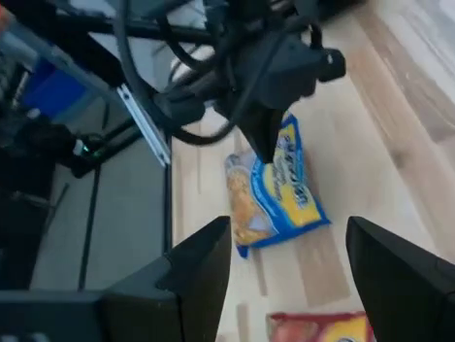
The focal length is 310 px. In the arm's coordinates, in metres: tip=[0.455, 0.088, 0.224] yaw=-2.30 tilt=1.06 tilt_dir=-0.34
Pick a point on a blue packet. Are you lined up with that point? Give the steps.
Blue packet: pixel (272, 198)
Spot straight below the gripper: (419, 319)
Gap right in the picture ~ -0.116 m
Gap up in the picture ~ 0.131 m
Picture right, in the arm's axes = (cos(yaw), sin(yaw)) = (cos(-2.30), sin(-2.30)) = (-0.666, -0.746)
Picture up, in the arm's axes = (-sin(yaw), cos(yaw)) = (0.746, -0.666)
Move = gap right * picture right + gap up * picture up = -0.116 * (-0.666, -0.746) + 0.131 * (0.746, -0.666) = (0.175, -0.001) m
New position = tip + move = (0.455, 0.088) + (0.175, -0.001) = (0.630, 0.087) m
Length of the move = sqrt(0.175**2 + (-0.001)**2) = 0.175 m
Lined up (within 0.02 m)? 0.175 >= 0.02, so no
